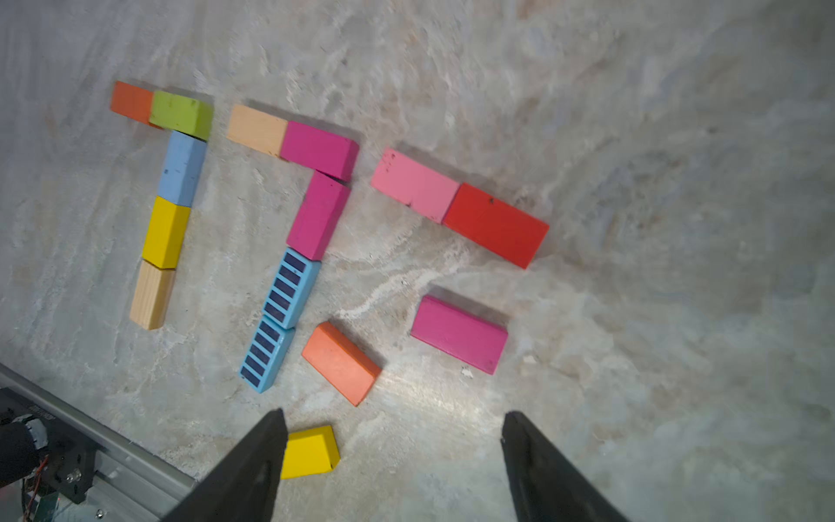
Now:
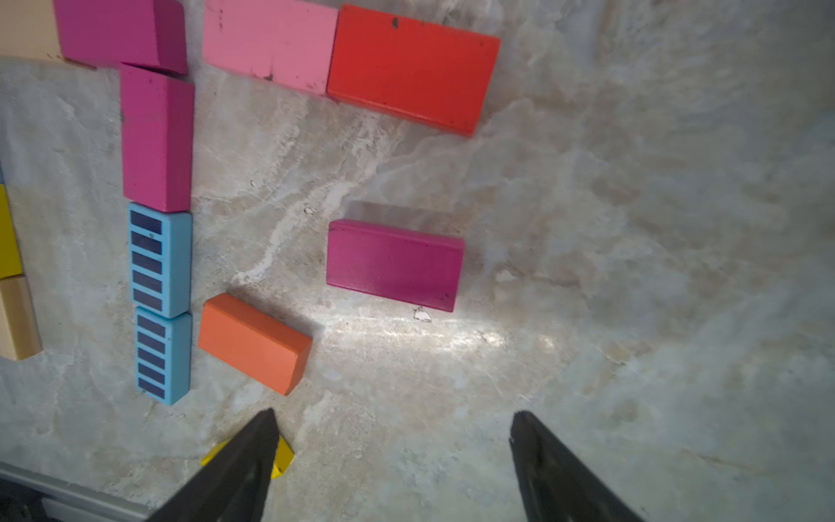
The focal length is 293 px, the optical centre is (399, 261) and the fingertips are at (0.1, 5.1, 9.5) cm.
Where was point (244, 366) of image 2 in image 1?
[331, 377]
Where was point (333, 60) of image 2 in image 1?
[450, 208]
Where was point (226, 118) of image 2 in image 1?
[365, 212]
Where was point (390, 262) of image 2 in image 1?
[458, 331]
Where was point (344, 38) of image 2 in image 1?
[459, 199]
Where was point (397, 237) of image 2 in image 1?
[465, 317]
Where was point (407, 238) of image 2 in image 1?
[472, 319]
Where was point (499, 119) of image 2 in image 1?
[541, 262]
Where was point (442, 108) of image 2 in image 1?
[510, 251]
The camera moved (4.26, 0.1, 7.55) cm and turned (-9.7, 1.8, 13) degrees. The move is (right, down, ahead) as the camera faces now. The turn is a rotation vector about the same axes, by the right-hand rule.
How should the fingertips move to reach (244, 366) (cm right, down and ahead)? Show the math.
In image 1: (331, 377)
Lens distortion: small
Corrected for the turn = (331, 377) rotated by (9.7, -1.8, -13) degrees = (346, 336)
Shift in x = 346 - 244 = 102 px
Pixels from centre = 346 - 399 = -53 px
Depth = (focal length × move right - pixels from centre × move ahead) / shift = (293 × 4.26 - (-53) × 7.55) / 102 = (1248.18 - (-400.15)) / 102 = 1648.33 / 102 = 16.2 cm
Right of the camera ≈ -8.5 cm
Down from the camera ≈ 5.4 cm
Offset = (right, down, depth) - fingertips = (-8.5, 5.4, 16.2) - (0.1, 5.1, 9.5) = (-8.6, 0.3, 6.7) cm
Would the fingertips close on that exact spot? no
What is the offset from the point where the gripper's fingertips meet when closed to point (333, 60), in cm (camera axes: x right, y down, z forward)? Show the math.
In image 1: (450, 208)
Lens distortion: small
Corrected for the turn = (450, 208) rotated by (9.7, -1.8, -13) degrees = (423, 146)
Shift in x = 423 - 333 = 90 px
Pixels from centre = 423 - 399 = 24 px
Depth = (focal length × move right - pixels from centre × move ahead) / shift = (293 × 4.26 - 24 × 7.55) / 90 = (1248.18 - 181.2) / 90 = 1066.98 / 90 = 11.9 cm
Right of the camera ≈ -2.7 cm
Down from the camera ≈ -7.6 cm
Offset = (right, down, depth) - fingertips = (-2.7, -7.6, 11.9) - (0.1, 5.1, 9.5) = (-2.8, -12.7, 2.4) cm
Would the fingertips close on that exact spot? no
